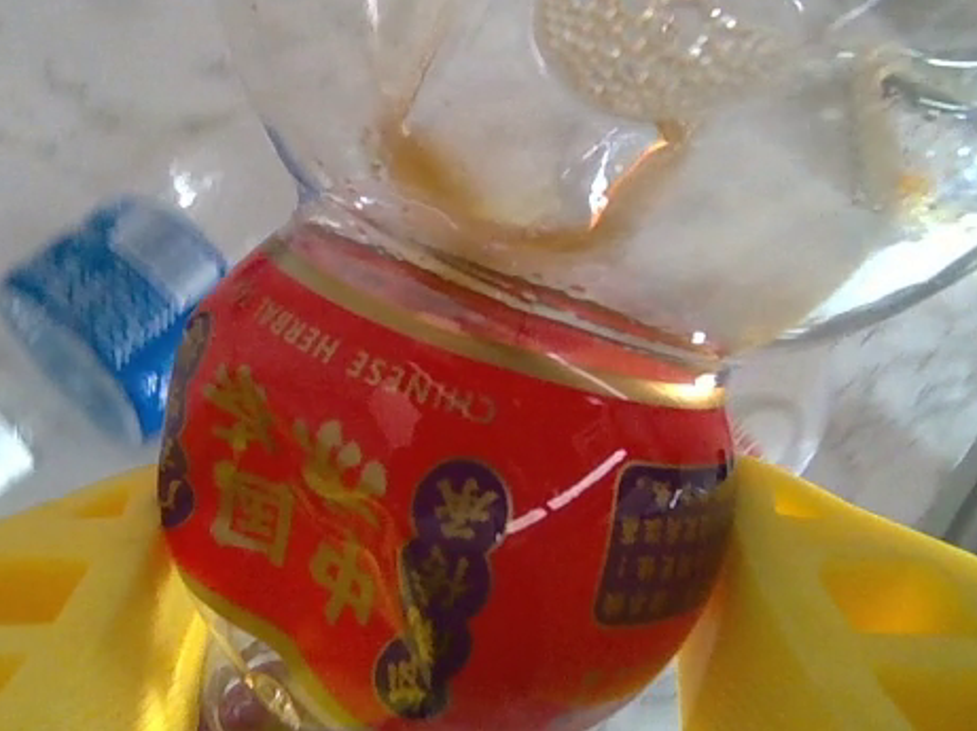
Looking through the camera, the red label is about 6.3cm away.
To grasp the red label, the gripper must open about 4.6cm.
